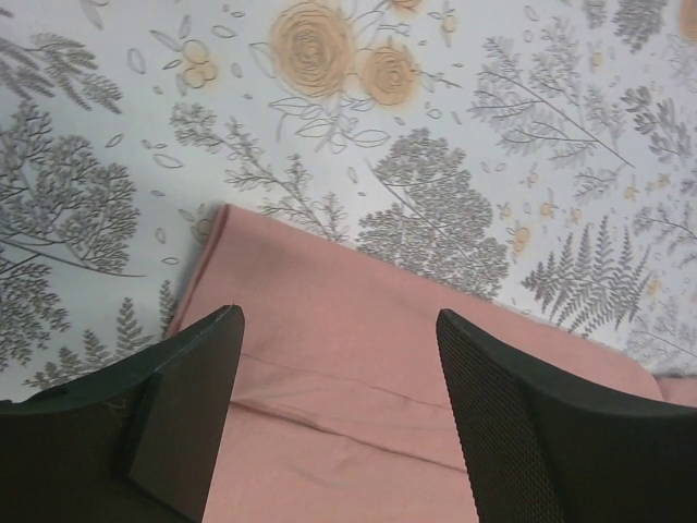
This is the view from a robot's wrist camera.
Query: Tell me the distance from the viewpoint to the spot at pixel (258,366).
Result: 22 cm
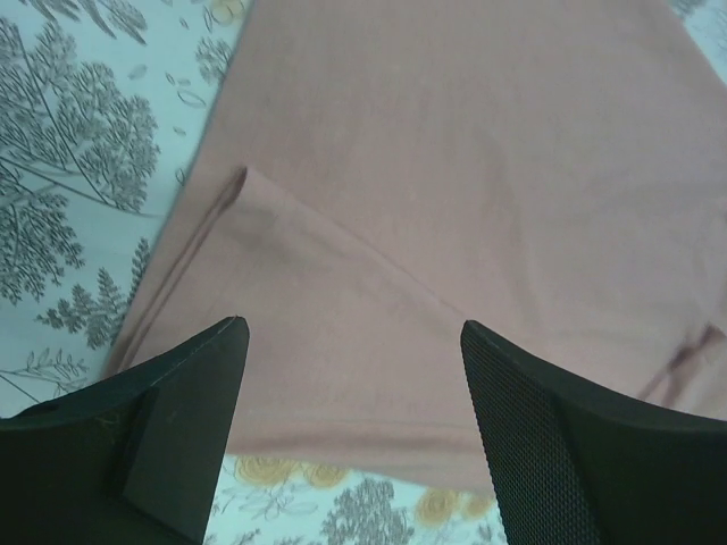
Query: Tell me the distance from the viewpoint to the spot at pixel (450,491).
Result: 33 cm
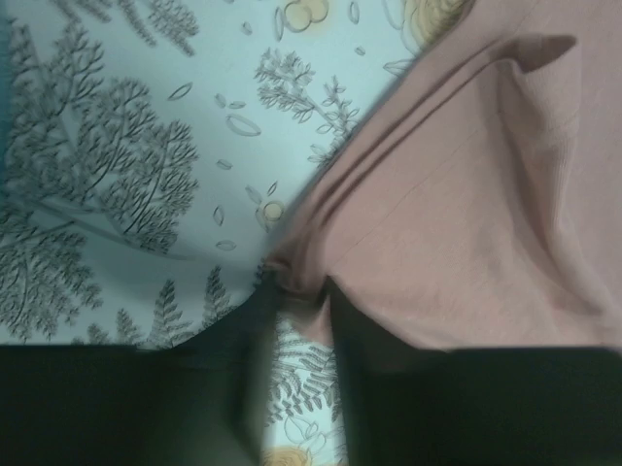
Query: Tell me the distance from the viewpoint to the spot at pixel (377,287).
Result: 16 cm
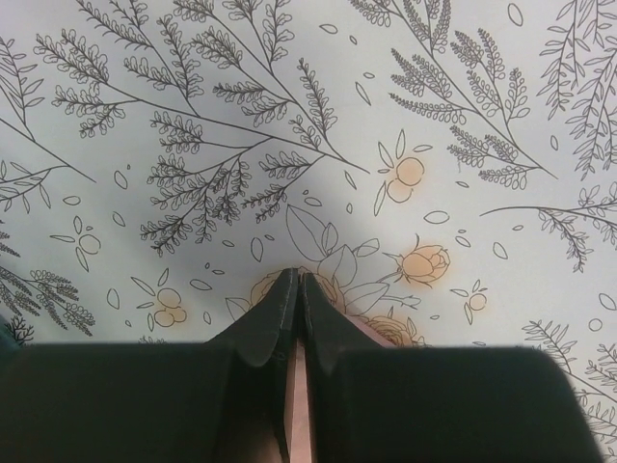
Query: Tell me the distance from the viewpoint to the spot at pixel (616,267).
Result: 15 cm
